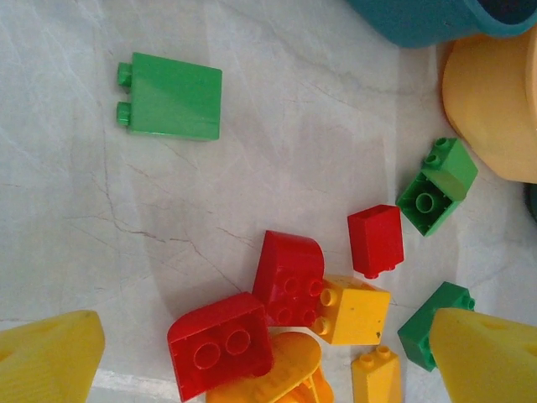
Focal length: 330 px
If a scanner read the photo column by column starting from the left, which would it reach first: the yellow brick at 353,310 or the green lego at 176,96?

the green lego

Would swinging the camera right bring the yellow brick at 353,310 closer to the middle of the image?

yes

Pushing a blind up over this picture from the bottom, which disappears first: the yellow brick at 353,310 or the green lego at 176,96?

the yellow brick

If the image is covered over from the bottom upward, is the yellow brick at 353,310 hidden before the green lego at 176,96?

yes

